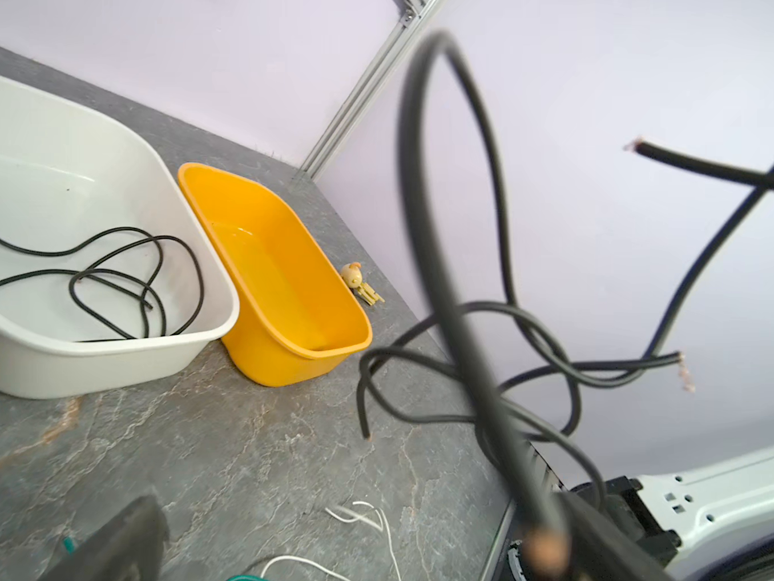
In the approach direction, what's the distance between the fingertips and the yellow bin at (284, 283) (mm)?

390 millimeters.

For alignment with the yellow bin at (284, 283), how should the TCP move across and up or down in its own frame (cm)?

7.4 centimeters to the left, then 11.5 centimeters down.

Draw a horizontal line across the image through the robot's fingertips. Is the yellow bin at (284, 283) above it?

Yes.

